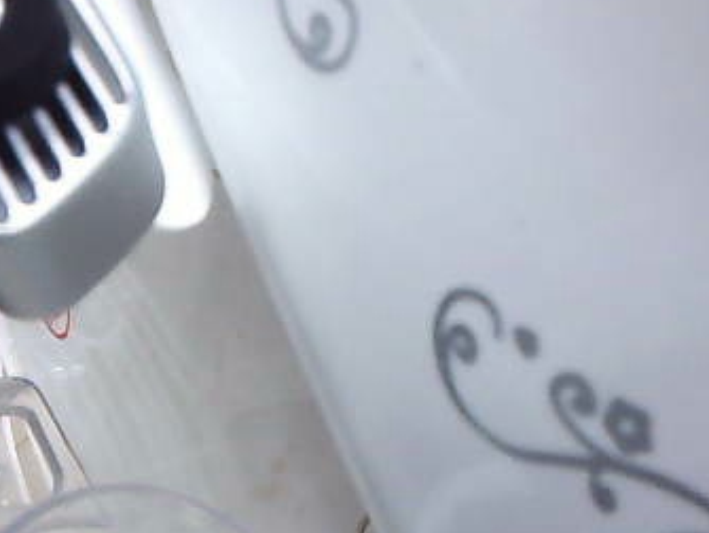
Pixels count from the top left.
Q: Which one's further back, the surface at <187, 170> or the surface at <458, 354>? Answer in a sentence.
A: Looking at the surface at <187, 170> and the surface at <458, 354>, the one further back is the surface at <187, 170>.
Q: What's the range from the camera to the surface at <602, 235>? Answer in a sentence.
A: Measured from the camera, the surface at <602, 235> is 7.7 centimetres away.
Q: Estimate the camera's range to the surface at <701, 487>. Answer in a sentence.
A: The surface at <701, 487> is at a depth of 7.4 centimetres.
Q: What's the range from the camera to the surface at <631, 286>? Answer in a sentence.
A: The camera sees the surface at <631, 286> at a depth of 7.5 centimetres.
